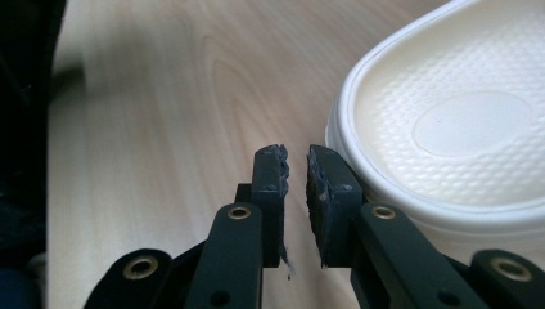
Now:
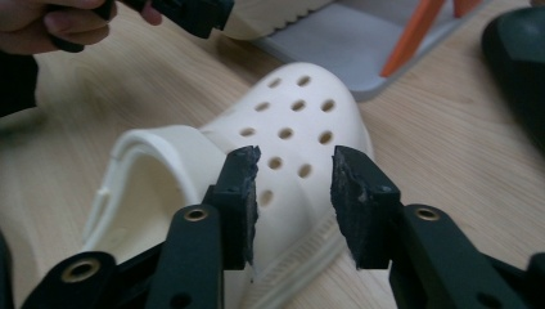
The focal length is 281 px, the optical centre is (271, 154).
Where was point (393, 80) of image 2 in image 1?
out of view
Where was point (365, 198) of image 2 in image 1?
on the gripper
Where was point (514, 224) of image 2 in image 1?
out of view
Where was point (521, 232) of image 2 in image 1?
out of view
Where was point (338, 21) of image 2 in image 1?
out of view
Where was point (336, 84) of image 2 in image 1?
out of view
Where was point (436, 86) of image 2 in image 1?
out of view
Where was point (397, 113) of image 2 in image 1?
out of view
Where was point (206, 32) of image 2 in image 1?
moved
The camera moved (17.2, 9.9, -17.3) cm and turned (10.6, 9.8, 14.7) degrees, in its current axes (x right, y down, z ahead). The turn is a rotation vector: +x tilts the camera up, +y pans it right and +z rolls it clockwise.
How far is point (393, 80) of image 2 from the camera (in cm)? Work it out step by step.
Match in image 1: out of view, so can't triangulate
Estimated depth ≈ 24.6 cm
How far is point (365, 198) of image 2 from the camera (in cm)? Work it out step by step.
Match in image 1: it moves with the camera, so can't triangulate
Estimated depth ≈ 7.5 cm
